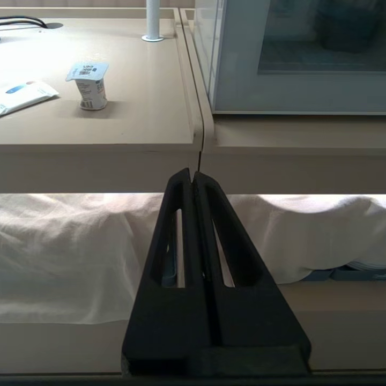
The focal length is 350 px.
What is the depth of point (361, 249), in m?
0.834
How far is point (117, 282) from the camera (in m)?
0.832
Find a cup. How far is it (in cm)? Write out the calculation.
Position in the image: (89, 85)
Edge pixels: (87, 62), (87, 110)
Span in pixels = 110 - 62 = 48 px
Real span ≈ 7.7 cm
Distance from the camera = focal length * real span / span in pixels = 350 * 7.7 / 48 = 56.1 cm
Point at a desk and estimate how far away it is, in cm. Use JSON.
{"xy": [5, 133], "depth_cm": 53.1}
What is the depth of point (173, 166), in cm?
54.7
